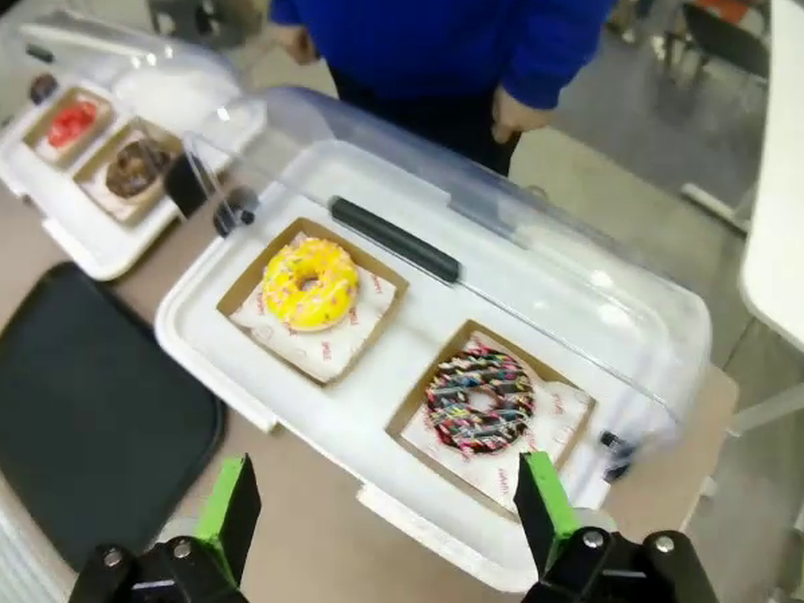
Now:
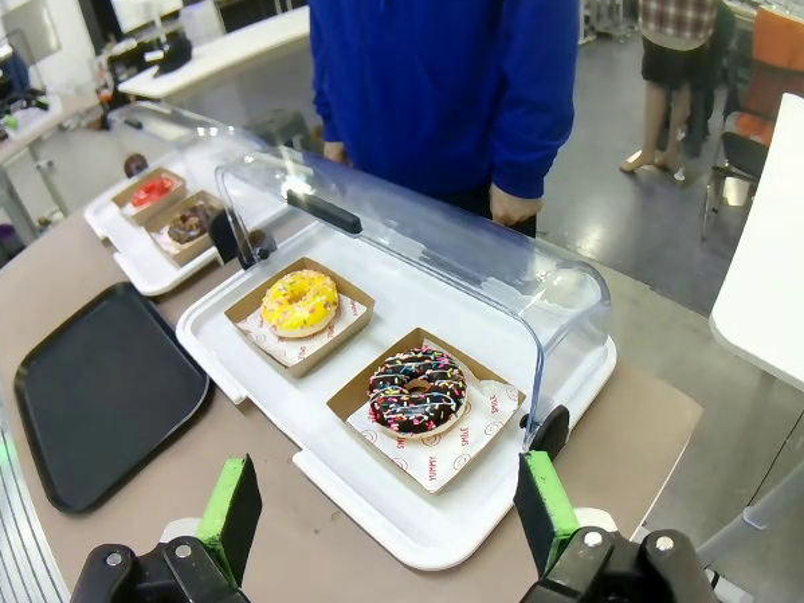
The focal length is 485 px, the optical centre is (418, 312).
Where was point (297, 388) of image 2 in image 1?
[329, 397]
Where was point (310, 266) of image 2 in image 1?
[312, 230]
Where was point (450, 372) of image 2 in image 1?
[518, 382]
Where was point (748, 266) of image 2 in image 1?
[769, 216]
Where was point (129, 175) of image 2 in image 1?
[37, 101]
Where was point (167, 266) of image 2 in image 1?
[116, 234]
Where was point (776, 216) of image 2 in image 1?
[787, 154]
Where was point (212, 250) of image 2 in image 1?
[171, 206]
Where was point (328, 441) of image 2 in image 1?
[384, 464]
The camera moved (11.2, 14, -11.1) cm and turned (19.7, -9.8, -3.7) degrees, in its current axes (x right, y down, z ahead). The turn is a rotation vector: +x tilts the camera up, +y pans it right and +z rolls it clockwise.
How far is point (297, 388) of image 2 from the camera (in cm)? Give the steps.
Same point in image 1: (329, 397)
Lens distortion: small
Corrected for the turn = (329, 397) rotated by (-19.7, 9.8, 3.7) degrees = (396, 580)
Shift in y = 580 - 388 = 192 px
Pixels from centre = 580 - 312 = 268 px
Depth = (focal length * move down - pixels from centre * move ahead) / shift = (485 * 14 - 268 * (-11.1)) / 192 = (6790 - (-2974.8)) / 192 = 9764.8 / 192 = 50.9 cm
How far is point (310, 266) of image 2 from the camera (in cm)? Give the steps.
Same point in image 1: (312, 230)
Lens distortion: small
Corrected for the turn = (312, 230) rotated by (-19.7, 9.8, 3.7) degrees = (397, 395)
Shift in y = 395 - 266 = 129 px
Pixels from centre = 395 - 312 = 83 px
Depth = (focal length * move down - pixels from centre * move ahead) / shift = (485 * 14 - 83 * (-11.1)) / 129 = (6790 - (-921.3)) / 129 = 7711.3 / 129 = 59.8 cm
